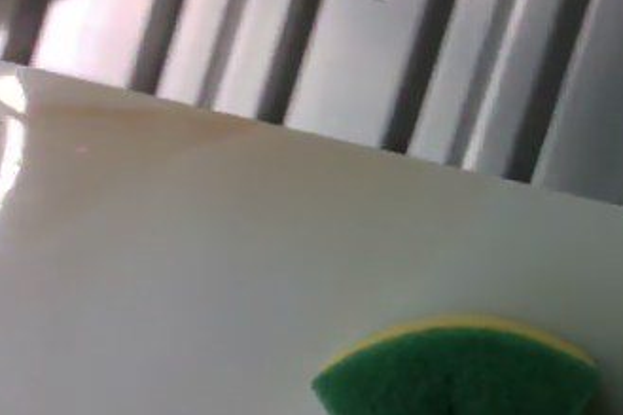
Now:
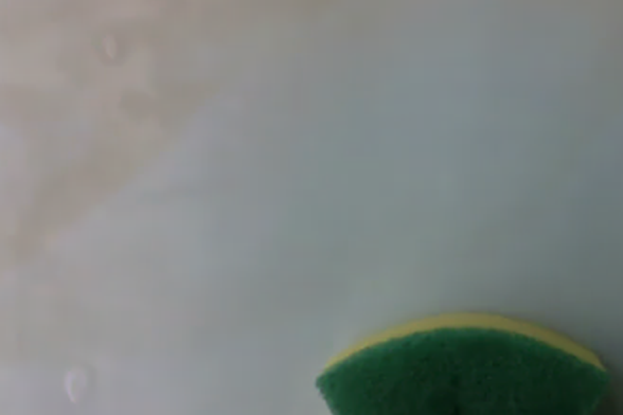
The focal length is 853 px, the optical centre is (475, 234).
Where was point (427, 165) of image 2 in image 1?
[128, 398]
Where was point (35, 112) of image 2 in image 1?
out of view
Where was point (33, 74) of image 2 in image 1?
out of view
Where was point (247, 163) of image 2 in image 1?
out of view
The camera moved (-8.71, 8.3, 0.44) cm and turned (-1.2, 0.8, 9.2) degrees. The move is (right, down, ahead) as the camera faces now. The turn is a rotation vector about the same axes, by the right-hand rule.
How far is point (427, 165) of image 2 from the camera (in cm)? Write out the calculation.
Match in image 1: (128, 398)
Lens distortion: small
With the camera's turn undone = (128, 398) rotated by (1.2, -0.8, -9.2) degrees = (145, 435)
Parallax in x = 145 - 427 = -282 px
Pixels from centre = 145 - 475 = -330 px
Depth = (focal length * move right - pixels from centre * move ahead) / parallax = (853 * (-8.71) - (-330) * 0.44) / (-282) = (-7429.63 - (-145.2)) / (-282) = -7284.43 / (-282) = 25.8 cm
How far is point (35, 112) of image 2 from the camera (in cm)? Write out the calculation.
Match in image 1: out of view, so can't triangulate
Depth by eye: about 25.8 cm
